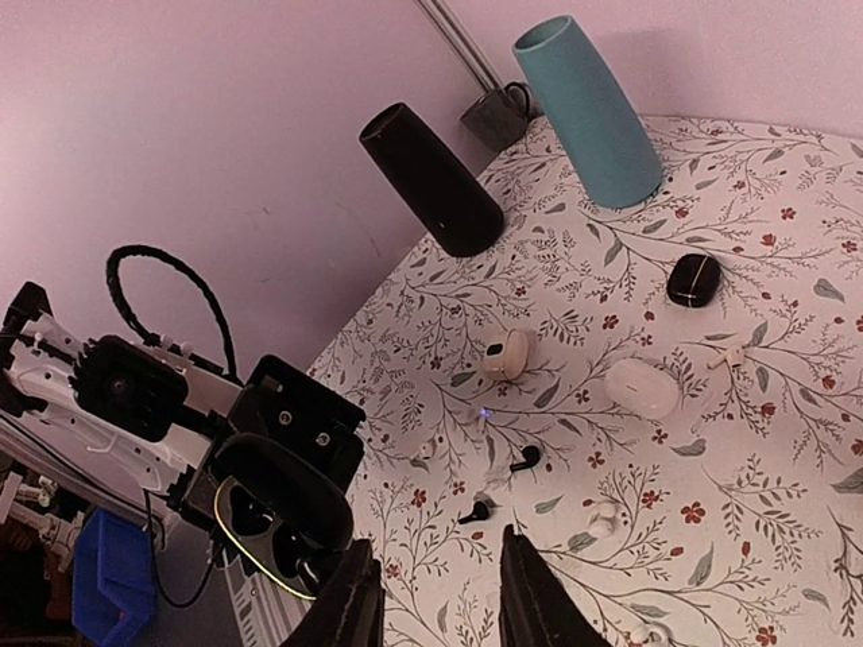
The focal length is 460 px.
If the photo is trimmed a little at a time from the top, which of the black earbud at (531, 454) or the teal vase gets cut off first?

The teal vase

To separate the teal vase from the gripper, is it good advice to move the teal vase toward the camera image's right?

Yes

